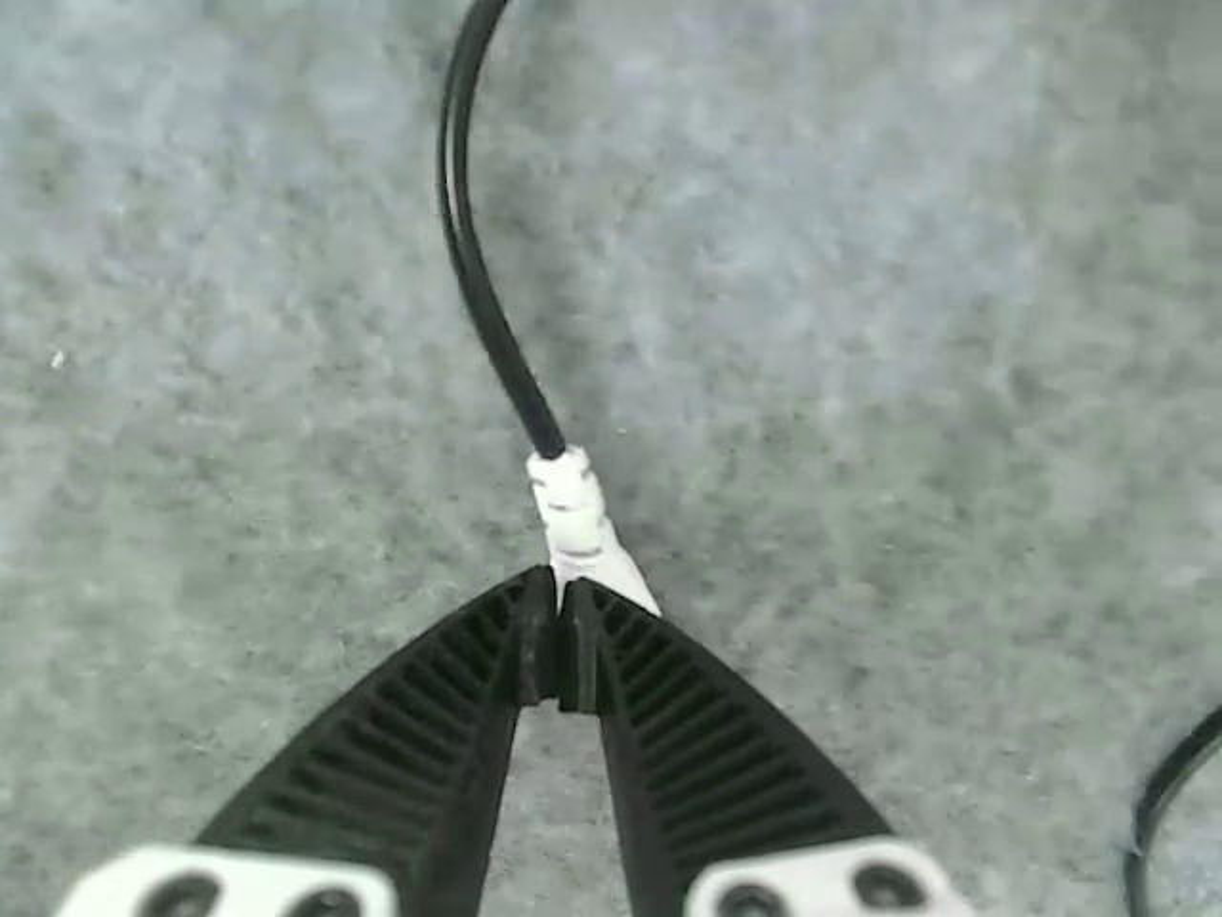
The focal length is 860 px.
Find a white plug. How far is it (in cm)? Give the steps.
Position in the image: (577, 518)
Endpoints: (550, 556), (612, 526)
Size in pixels = √((612 - 550)² + (556 - 526)²) = 69 px
True size ≈ 1.1 cm
Distance = focal length × true size / size in pixels = 860 × 1.1 / 69 = 13.7 cm
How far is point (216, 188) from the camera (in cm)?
11.2
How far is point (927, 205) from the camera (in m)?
0.12
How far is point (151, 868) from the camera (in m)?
0.07
